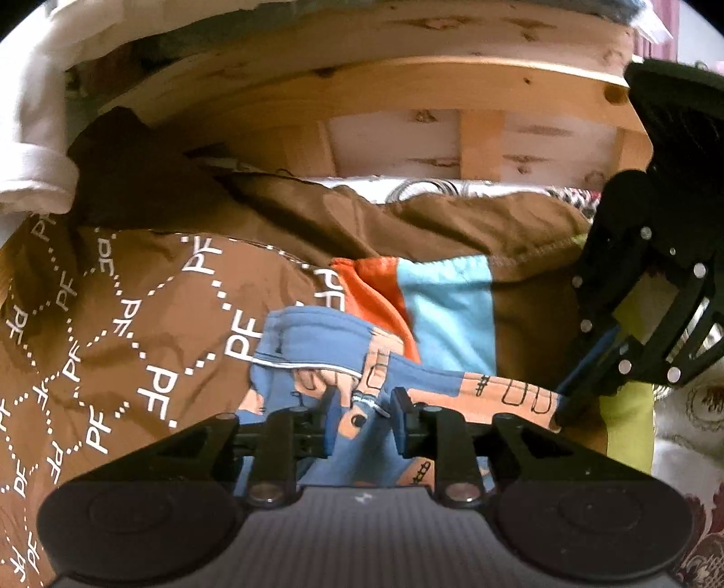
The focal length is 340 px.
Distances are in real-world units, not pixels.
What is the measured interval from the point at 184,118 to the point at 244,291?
0.27 metres

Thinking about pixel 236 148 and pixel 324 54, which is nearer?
pixel 324 54

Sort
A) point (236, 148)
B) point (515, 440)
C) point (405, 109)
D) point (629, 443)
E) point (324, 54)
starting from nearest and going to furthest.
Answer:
1. point (515, 440)
2. point (629, 443)
3. point (324, 54)
4. point (405, 109)
5. point (236, 148)

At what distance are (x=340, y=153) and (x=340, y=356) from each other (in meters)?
0.27

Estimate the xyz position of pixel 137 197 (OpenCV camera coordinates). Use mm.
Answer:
(-203, -104, 235)

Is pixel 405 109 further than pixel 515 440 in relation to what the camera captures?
Yes

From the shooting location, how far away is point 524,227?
21.2 cm

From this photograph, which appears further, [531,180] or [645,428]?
[531,180]

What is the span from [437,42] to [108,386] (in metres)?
0.41

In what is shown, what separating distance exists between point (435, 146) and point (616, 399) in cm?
30.3

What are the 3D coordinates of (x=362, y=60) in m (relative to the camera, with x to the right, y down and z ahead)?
(-0.003, -0.243, 0.255)

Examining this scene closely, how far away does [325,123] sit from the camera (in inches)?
12.62

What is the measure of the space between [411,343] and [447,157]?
0.783 feet

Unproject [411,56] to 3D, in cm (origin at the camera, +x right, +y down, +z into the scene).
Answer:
(4.2, -24.2, 24.6)

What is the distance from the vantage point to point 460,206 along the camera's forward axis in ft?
0.80

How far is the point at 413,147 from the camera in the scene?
33.8cm

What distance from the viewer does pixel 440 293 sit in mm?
213

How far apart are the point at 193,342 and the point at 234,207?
5.73 inches

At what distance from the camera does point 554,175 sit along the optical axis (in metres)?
0.33

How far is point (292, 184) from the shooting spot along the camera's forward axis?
281mm

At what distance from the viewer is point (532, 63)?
0.721 feet

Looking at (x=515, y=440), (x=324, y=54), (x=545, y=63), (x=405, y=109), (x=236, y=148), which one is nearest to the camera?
(x=515, y=440)

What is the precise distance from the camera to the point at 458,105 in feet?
0.88
